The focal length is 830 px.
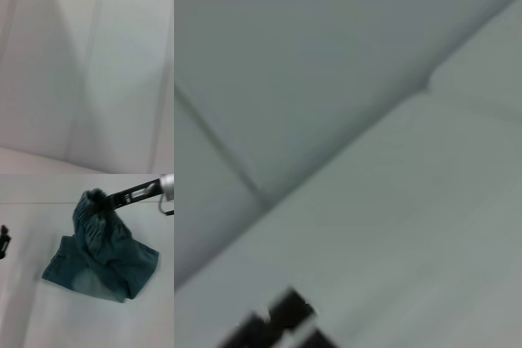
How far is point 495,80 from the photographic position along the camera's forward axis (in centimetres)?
74.6

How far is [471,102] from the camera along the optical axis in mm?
737

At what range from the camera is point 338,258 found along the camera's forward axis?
666 millimetres

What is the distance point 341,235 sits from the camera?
68.8cm

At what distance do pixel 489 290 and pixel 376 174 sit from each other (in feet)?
0.668

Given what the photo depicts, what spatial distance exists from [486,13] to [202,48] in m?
0.298

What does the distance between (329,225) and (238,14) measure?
0.202m

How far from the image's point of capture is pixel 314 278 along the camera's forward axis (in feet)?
2.175

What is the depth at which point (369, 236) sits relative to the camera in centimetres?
66.8

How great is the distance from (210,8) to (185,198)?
176 millimetres

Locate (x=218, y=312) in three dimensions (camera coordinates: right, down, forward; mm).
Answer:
(-108, 117, 696)

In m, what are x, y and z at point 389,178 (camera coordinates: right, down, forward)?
(0.036, 0.004, 0.715)

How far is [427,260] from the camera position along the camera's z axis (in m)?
0.610

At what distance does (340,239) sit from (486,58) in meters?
0.228

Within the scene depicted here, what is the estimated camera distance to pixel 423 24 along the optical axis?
32.40 inches

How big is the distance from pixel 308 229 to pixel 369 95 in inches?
6.74

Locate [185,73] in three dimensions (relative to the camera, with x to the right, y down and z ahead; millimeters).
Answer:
(-142, -88, 723)

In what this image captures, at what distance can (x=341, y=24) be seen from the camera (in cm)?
78.0

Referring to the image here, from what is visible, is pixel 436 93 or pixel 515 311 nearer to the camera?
pixel 515 311
